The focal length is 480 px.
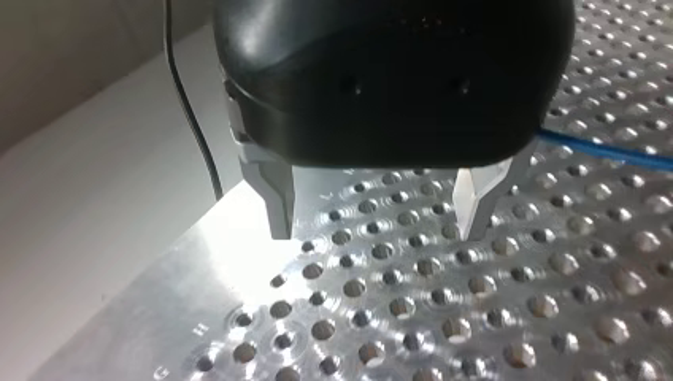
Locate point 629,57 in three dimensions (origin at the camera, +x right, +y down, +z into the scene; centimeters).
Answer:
(14.7, -7.6, 24.8)

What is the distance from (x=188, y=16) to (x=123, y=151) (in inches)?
42.70

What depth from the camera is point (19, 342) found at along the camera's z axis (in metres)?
1.17

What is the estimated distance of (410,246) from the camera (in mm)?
186

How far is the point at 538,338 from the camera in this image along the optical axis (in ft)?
0.48

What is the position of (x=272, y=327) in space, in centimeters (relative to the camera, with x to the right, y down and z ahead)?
(-2.5, 4.4, 17.3)

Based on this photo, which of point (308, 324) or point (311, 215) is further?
point (311, 215)

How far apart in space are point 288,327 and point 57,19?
2.38m

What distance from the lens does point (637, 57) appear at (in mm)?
249

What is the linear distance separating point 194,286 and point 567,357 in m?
0.14

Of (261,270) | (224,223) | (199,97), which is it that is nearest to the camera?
(261,270)

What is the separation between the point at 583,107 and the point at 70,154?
6.533 feet

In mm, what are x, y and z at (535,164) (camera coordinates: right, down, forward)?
(82, -17, 205)

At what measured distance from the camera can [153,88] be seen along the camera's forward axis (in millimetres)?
2160

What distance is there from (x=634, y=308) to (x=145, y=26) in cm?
261.7

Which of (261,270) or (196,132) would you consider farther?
(196,132)

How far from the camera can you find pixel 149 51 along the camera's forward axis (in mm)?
2423

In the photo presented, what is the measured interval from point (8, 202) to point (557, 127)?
1933 millimetres

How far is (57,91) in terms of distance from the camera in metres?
2.14

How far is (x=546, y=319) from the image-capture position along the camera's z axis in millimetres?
151

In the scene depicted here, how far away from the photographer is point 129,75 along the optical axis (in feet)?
7.69

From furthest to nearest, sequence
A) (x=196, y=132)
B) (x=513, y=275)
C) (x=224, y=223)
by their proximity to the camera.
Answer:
(x=196, y=132)
(x=224, y=223)
(x=513, y=275)

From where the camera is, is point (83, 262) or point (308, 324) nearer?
point (308, 324)
